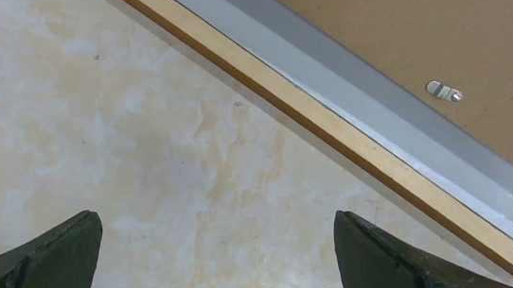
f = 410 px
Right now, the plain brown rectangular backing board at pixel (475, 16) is 19.0 cm from the gripper tips.
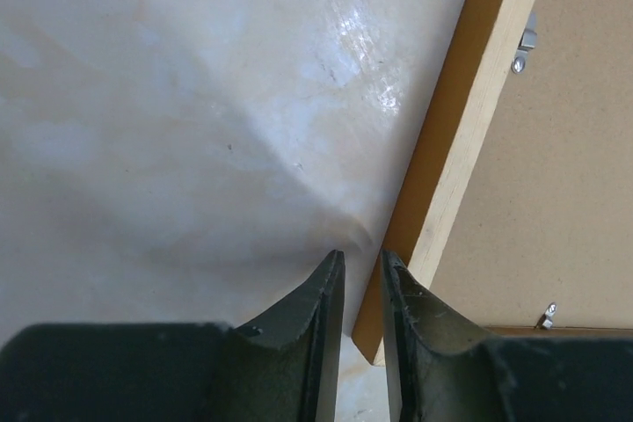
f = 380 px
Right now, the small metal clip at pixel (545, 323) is 14.6 cm from the gripper tips.
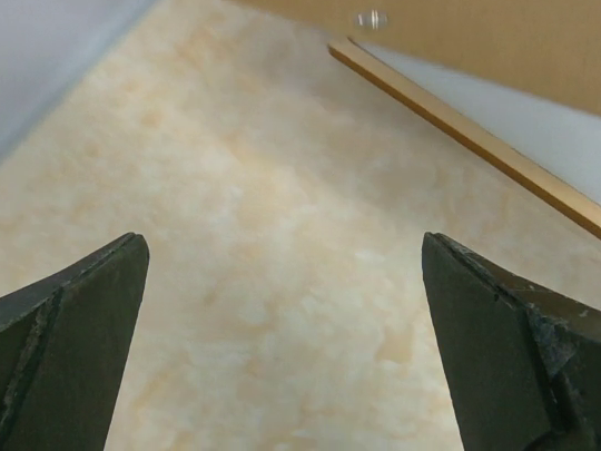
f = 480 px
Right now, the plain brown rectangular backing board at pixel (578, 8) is 21.4 cm from the gripper tips.
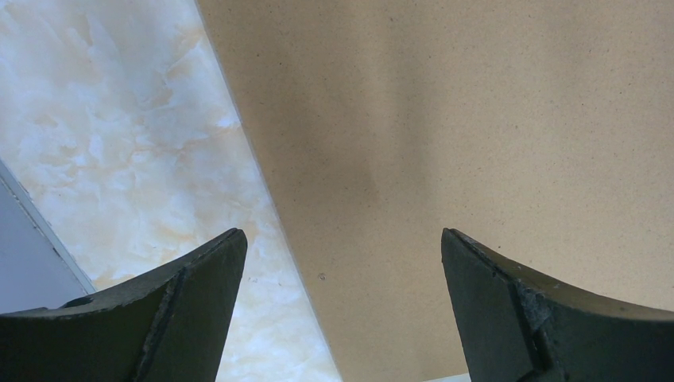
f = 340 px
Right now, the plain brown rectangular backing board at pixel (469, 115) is 9.6 cm from the gripper tips.
